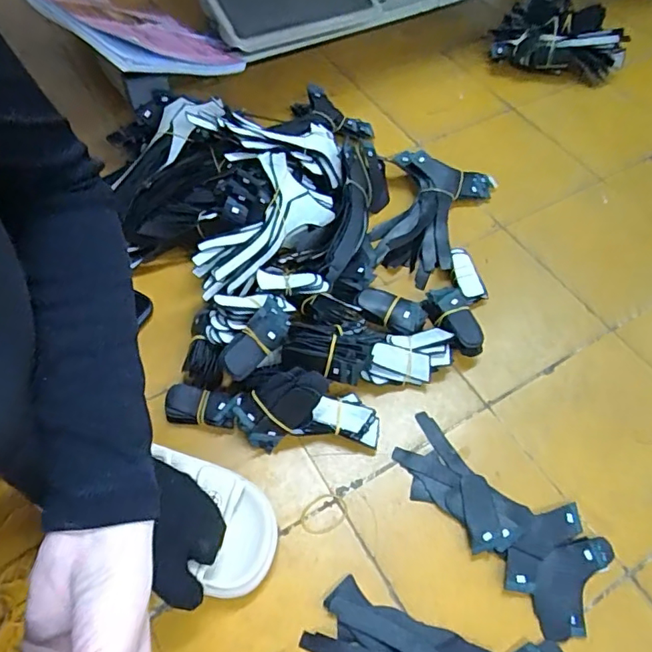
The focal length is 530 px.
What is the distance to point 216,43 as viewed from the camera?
78.7cm

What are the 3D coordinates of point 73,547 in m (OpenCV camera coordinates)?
(-0.130, 0.114, 0.271)

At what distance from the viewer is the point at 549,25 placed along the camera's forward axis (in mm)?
859

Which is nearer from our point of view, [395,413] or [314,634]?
[314,634]

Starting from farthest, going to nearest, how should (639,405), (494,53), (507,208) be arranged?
1. (494,53)
2. (507,208)
3. (639,405)

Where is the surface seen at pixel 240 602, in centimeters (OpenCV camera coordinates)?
(-7.7, 25.0, 47.7)

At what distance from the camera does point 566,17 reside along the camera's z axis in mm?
855

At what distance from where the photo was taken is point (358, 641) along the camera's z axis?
1.502 feet

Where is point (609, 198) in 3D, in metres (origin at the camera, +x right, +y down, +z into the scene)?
(0.399, -0.179, 0.744)

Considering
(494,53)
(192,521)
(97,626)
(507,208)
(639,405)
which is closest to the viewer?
(97,626)

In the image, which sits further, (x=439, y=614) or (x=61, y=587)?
(x=439, y=614)

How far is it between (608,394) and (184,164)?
574 millimetres

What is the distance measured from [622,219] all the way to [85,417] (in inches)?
28.49

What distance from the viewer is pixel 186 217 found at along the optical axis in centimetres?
65.9

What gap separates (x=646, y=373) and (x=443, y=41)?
0.67 m

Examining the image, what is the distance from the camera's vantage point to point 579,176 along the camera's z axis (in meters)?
0.76

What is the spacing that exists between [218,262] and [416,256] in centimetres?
25.8

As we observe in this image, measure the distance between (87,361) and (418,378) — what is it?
0.38 metres

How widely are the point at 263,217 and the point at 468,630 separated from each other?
0.49m

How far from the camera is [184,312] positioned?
70.2 centimetres

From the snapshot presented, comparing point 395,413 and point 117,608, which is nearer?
point 117,608

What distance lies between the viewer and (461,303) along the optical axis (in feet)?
2.06

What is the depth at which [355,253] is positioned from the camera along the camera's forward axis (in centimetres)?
66.9
